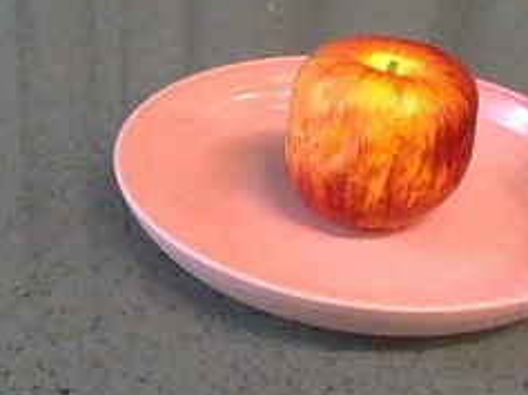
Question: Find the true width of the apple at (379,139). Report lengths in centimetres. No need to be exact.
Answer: Roughly 6 centimetres.

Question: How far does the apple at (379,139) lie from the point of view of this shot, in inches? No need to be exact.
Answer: 12 inches, roughly.

